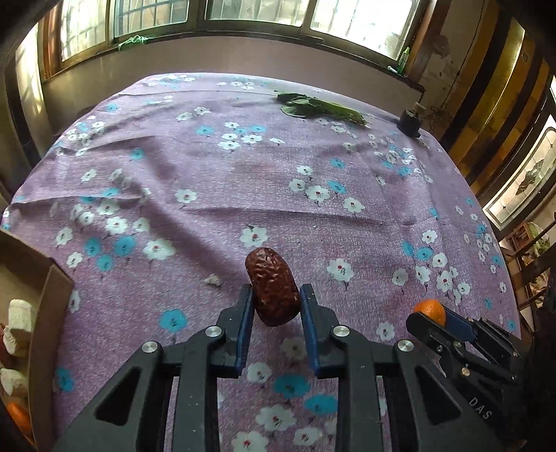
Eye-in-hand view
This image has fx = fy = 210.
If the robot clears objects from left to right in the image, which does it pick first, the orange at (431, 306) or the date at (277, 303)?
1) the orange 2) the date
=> 2
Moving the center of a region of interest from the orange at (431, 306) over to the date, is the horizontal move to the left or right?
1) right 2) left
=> 2
